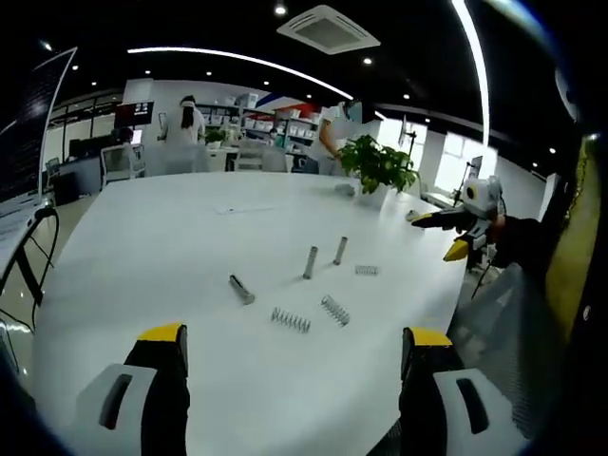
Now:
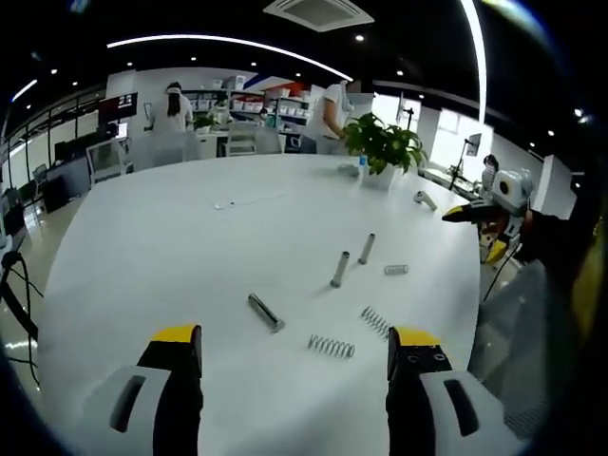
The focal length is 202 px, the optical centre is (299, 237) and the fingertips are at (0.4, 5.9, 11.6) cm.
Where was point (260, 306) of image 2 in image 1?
[238, 283]
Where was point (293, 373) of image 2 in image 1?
[254, 335]
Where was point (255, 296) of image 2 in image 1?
[235, 276]
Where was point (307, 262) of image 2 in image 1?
[286, 258]
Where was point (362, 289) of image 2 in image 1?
[332, 283]
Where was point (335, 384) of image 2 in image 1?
[290, 349]
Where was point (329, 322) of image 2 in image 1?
[294, 303]
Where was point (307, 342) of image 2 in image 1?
[271, 313]
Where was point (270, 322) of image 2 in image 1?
[243, 296]
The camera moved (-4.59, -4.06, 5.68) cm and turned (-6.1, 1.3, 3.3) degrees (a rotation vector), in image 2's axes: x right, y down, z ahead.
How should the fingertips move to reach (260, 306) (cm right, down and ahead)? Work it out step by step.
Match in image 1: (238, 283)
Lens distortion: small
With the camera's turn undone = (238, 283) rotated by (6.1, -1.3, -3.3) degrees = (236, 265)
Disparity in y = 265 - 306 = -41 px
Pixels from centre = 265 - 237 = 28 px
Depth = (focal length × move down - pixels from centre × move ahead) / disparity = (202 × (-4.06) - 28 × 5.68) / (-41) = (-820.12 - 159.04) / (-41) = -979.16 / (-41) = 23.9 cm
Right of the camera ≈ -4.9 cm
Down from the camera ≈ 8.7 cm
From the fingertips = (right, down, depth) - fingertips = (-4.9, 8.7, 23.9) - (0.4, 5.9, 11.6) = (-5.3, 2.8, 12.3) cm
Between the fingers? no
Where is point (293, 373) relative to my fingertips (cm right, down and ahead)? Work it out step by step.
Match in image 1: (254, 335)
Lens distortion: too large to triangulate
Depth ≈ 17.1 cm
Right of the camera ≈ -0.7 cm
Down from the camera ≈ 13.9 cm
From the fingertips = (right, down, depth) - fingertips = (-0.7, 13.9, 17.1) - (0.4, 5.9, 11.6) = (-1.1, 8.0, 5.5) cm
Between the fingers? no
